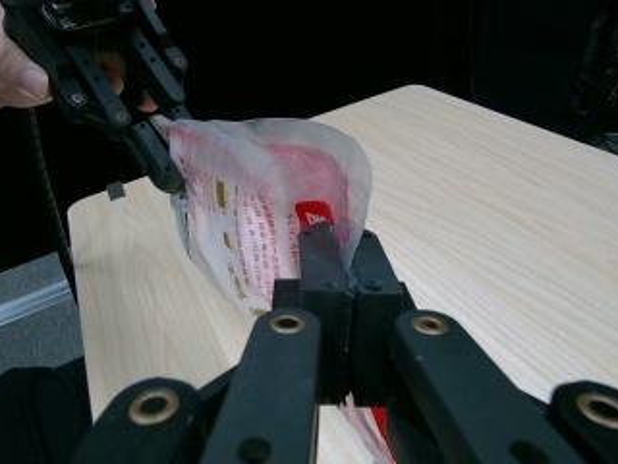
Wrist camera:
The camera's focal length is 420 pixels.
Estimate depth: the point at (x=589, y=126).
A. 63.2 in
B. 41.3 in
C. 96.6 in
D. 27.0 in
A. 63.2 in
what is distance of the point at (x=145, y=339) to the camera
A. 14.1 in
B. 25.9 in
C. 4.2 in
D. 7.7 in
A. 14.1 in
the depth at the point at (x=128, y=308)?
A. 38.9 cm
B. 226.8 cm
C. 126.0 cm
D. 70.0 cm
A. 38.9 cm
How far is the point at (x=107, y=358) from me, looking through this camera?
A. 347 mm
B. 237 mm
A. 347 mm
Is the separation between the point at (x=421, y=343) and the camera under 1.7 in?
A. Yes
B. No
B. No
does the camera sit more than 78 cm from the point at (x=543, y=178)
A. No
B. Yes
A. No
